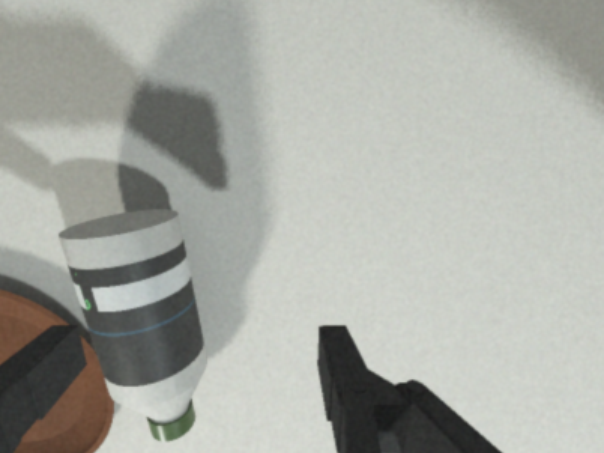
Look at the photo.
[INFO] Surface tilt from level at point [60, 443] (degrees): 19
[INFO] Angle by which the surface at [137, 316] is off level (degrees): 19
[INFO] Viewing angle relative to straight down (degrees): 16
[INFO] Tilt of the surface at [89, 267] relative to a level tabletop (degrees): 12
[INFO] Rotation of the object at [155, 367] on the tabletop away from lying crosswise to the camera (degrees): 85
